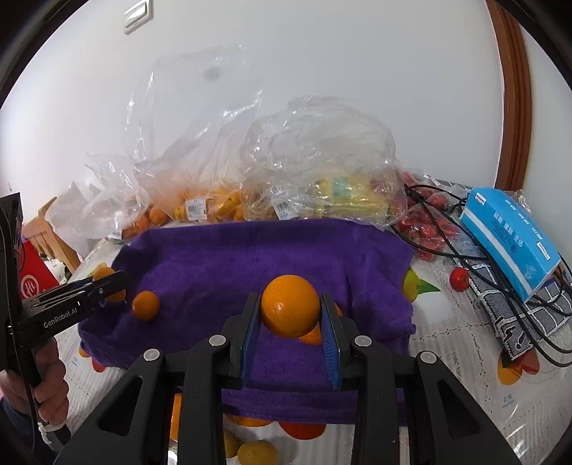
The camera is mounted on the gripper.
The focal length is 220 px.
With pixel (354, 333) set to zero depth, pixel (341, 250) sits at 172 mm.
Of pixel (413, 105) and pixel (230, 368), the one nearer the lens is pixel (230, 368).
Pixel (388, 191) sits 214 mm from the camera.
